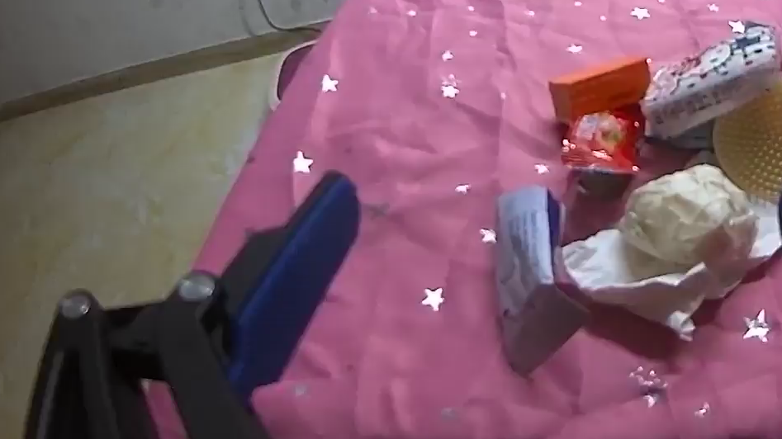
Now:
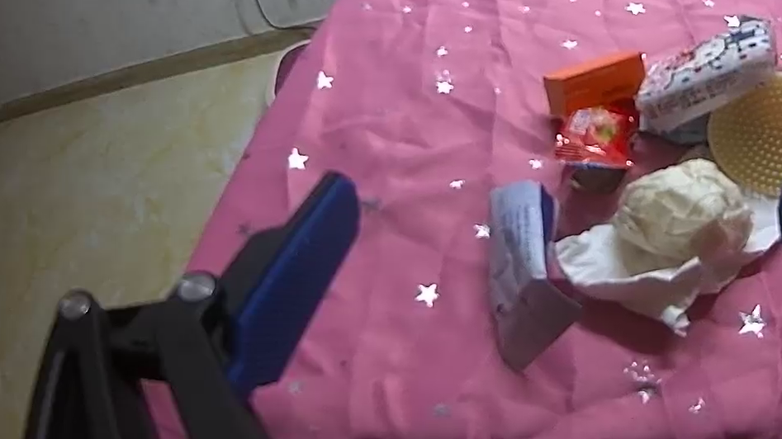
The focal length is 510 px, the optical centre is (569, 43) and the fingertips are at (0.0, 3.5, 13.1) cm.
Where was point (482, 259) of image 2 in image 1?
[488, 264]
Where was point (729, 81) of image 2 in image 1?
[735, 87]
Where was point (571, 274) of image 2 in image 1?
[577, 279]
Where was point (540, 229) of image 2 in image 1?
[547, 235]
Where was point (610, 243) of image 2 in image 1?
[616, 248]
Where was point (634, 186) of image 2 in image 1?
[641, 191]
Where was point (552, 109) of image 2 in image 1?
[557, 114]
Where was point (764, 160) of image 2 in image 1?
[769, 166]
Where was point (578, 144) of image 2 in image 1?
[584, 150]
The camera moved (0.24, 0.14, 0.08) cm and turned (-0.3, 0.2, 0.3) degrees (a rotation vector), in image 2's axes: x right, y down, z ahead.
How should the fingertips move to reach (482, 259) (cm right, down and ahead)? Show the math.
Same point in image 1: (488, 264)
Lens distortion: too large to triangulate
Depth by eye ≈ 20.7 cm
Right of the camera ≈ -3.8 cm
Down from the camera ≈ 9.5 cm
From the fingertips = (right, down, depth) - fingertips = (-3.8, 9.5, 20.7) - (0.0, 3.5, 13.1) = (-3.8, 6.0, 7.6) cm
If I closed now, would that point be between the fingertips? no
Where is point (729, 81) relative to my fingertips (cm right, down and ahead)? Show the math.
Same point in image 1: (735, 87)
Lens distortion: small
Without the rotation = (735, 87) rotated by (0.3, -0.2, -0.3) degrees = (733, 83)
Disparity in x = 733 - 729 = 4 px, too small to triangulate
Depth by eye ≈ 23.0 cm
Right of the camera ≈ 7.5 cm
Down from the camera ≈ 1.8 cm
From the fingertips = (right, down, depth) - fingertips = (7.5, 1.8, 23.0) - (0.0, 3.5, 13.1) = (7.5, -1.7, 9.9) cm
If I closed now, would that point be between the fingertips? no
